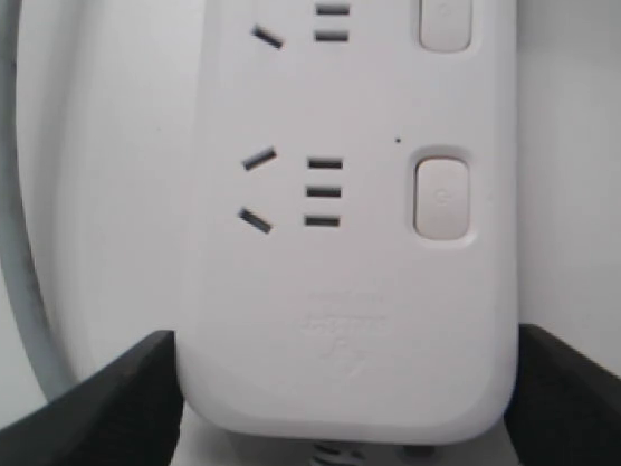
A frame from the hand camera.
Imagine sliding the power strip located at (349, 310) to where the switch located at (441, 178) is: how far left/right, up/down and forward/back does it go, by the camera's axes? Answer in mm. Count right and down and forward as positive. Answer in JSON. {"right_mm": 19, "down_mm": -27, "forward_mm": 5}
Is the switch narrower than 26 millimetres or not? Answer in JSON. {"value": true}
